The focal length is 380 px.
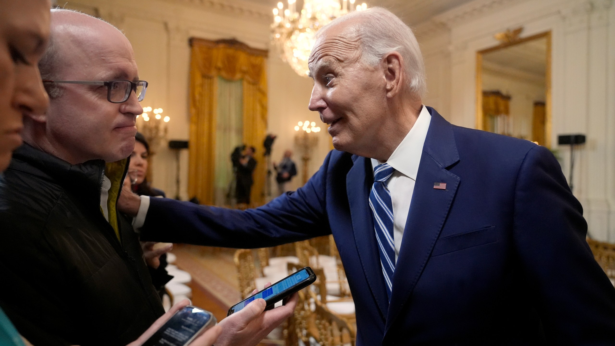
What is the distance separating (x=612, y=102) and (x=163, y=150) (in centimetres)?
941

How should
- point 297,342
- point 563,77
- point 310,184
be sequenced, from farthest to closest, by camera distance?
point 563,77 > point 297,342 > point 310,184

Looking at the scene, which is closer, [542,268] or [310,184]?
[542,268]

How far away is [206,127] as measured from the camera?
32.0 ft

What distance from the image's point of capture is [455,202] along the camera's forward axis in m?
1.16

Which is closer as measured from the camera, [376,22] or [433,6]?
[376,22]

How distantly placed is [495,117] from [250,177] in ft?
19.6

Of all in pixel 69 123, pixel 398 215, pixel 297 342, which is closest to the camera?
pixel 69 123

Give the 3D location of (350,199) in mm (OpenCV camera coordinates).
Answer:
(161, 100, 1408)

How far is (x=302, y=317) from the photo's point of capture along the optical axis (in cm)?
251

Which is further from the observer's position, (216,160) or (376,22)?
(216,160)

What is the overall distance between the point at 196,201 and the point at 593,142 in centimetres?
784

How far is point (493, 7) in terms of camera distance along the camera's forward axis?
27.5ft

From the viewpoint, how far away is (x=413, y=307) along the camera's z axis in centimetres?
112

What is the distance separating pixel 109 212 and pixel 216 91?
9139 millimetres

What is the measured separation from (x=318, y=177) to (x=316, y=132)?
948 cm

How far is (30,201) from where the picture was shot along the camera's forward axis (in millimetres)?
828

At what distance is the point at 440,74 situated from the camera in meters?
9.88

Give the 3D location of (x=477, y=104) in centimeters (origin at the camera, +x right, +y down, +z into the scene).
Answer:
(397, -159, 880)

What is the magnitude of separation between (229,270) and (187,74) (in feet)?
18.2

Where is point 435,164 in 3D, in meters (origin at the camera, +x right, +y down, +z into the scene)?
(0.41, -0.03, 1.22)

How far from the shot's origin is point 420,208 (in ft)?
3.81

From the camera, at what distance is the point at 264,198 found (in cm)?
1048
